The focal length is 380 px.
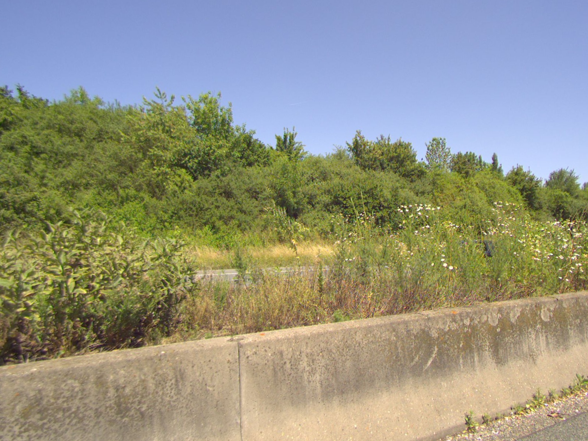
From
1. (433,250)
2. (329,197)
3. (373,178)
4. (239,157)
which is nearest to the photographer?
(433,250)

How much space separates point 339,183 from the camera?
30239mm

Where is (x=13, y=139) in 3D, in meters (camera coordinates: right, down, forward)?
(-15.23, -4.25, 22.13)

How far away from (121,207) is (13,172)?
5.17m

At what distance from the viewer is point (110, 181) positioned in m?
23.5

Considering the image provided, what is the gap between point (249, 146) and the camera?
121ft

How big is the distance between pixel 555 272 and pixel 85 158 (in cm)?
2548

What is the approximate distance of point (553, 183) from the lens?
50.2 m

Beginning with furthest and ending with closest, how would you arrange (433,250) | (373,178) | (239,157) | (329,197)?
(239,157)
(373,178)
(329,197)
(433,250)

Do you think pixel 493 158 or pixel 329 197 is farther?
pixel 493 158

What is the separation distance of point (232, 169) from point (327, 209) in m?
7.81

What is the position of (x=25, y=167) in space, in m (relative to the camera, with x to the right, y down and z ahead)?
(-14.59, -2.78, 22.03)

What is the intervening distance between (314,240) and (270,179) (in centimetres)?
542

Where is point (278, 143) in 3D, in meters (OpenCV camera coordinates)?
(-1.52, -7.67, 40.12)

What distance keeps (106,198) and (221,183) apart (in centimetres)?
716

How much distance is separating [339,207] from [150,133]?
1430 centimetres

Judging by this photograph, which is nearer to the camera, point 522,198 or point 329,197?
point 329,197

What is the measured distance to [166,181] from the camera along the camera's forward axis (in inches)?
1007

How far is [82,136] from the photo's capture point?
26.0m

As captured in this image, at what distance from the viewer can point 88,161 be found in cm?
2420

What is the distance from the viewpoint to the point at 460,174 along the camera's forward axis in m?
39.6

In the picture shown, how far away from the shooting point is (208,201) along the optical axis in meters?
25.1

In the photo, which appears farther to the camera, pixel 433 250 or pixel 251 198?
pixel 251 198
